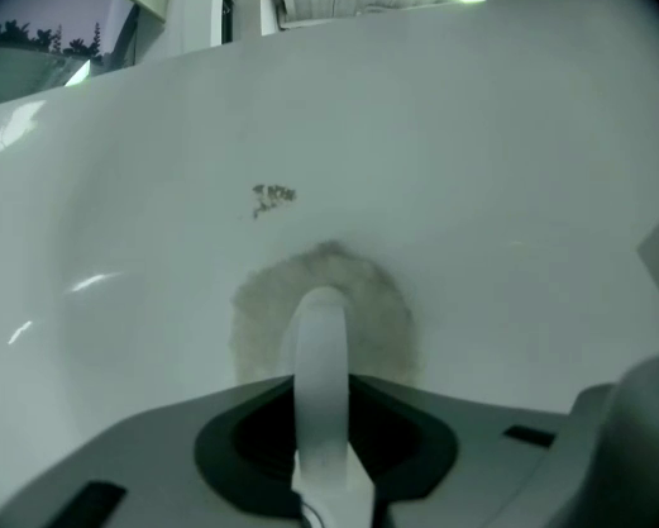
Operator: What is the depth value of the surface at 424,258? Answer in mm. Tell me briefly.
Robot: That's 160 mm.
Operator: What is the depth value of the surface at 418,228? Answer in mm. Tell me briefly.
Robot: That's 160 mm.
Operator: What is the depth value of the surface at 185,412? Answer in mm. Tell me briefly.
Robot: That's 56 mm.
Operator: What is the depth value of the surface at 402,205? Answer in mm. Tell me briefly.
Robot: That's 159 mm.
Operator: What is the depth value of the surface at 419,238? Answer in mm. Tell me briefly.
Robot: That's 160 mm.
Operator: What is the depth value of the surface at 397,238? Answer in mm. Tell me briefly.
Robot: That's 159 mm.
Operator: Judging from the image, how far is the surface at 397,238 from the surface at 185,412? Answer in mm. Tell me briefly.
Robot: Estimated: 180 mm.
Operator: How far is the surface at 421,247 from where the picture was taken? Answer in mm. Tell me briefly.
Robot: Maybe 160 mm.
